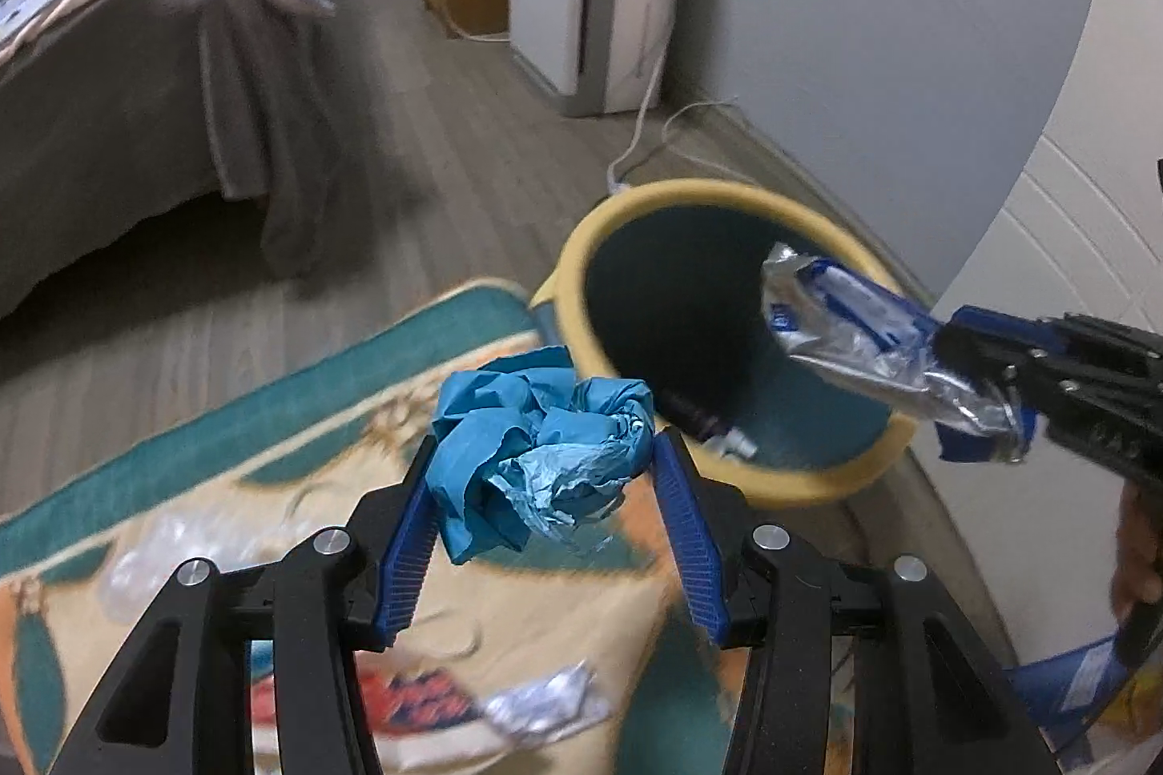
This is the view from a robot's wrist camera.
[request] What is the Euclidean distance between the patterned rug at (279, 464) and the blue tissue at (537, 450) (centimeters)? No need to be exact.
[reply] 21 cm
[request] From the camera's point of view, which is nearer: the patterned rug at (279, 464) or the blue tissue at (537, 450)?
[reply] the blue tissue
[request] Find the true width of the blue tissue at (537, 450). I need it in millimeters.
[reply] 50 mm
